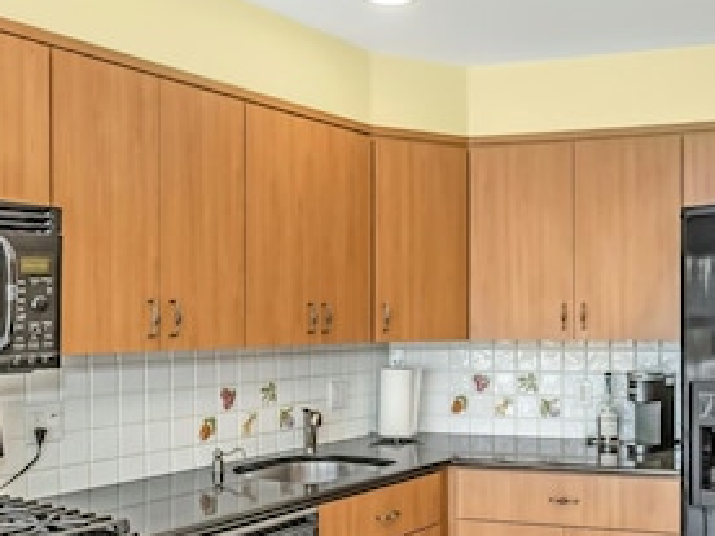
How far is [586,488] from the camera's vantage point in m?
3.37

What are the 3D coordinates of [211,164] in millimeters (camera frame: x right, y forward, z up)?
(-441, 3065, 308)

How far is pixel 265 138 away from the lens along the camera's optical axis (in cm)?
330

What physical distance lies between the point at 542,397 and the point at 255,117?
1.73 metres

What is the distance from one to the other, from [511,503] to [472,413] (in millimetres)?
750

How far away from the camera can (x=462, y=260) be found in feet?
13.2

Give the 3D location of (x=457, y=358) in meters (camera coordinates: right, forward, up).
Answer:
(0.44, 4.23, -0.40)

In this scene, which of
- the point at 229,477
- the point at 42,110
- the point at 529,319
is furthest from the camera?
the point at 529,319

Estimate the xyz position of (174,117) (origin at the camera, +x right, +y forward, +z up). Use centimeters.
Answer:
(-53, 295, 43)

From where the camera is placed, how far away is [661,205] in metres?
3.74

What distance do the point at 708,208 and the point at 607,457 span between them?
3.28ft

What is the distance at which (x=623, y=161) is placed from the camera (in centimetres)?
382

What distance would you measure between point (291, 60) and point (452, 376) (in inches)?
60.2

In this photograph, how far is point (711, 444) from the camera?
305cm

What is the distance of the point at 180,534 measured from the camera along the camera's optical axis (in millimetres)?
2398

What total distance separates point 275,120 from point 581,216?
1.30 metres

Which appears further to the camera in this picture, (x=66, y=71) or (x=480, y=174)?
(x=480, y=174)

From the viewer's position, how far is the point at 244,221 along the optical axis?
3.17 metres

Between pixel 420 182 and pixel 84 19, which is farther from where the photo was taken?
pixel 420 182

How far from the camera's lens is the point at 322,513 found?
2911 millimetres

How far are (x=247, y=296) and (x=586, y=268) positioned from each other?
143 cm

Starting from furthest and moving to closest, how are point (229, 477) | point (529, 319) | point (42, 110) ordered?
point (529, 319) > point (229, 477) > point (42, 110)

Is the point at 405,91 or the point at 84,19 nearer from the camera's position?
the point at 84,19
